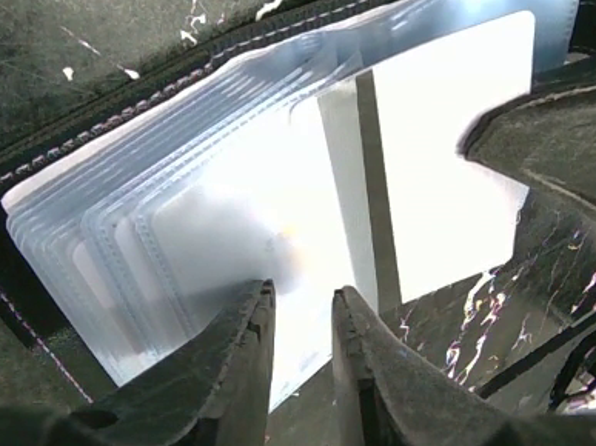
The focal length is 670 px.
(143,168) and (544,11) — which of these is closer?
(143,168)

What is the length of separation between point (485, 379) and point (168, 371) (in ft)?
1.050

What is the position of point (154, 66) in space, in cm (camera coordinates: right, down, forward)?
(-2.7, -2.9, 12.4)

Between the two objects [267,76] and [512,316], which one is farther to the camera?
[512,316]

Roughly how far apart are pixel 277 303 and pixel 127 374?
0.119ft

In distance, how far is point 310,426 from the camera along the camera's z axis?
26.5 centimetres

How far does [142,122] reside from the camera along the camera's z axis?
0.123 metres

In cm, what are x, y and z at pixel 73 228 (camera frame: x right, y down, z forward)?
(-3.9, 0.1, 11.5)

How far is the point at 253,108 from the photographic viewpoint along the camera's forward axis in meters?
0.126

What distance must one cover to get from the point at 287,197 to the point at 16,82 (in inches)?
2.20

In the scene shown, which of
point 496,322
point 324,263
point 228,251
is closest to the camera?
point 228,251

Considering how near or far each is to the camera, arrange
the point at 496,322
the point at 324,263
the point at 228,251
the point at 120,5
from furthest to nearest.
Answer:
the point at 496,322, the point at 324,263, the point at 228,251, the point at 120,5

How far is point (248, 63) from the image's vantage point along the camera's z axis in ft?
0.431

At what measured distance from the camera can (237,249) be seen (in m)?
0.137

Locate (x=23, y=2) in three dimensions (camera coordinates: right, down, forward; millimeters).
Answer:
(-42, -34, 103)

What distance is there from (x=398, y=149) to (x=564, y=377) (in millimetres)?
409

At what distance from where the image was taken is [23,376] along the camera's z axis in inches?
5.98

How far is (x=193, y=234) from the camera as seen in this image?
127 millimetres

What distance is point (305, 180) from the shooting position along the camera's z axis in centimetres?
14.0

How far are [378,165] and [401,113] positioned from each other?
1.3 cm

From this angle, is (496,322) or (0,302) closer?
(0,302)

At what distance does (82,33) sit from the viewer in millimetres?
112

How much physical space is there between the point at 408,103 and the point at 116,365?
0.269ft
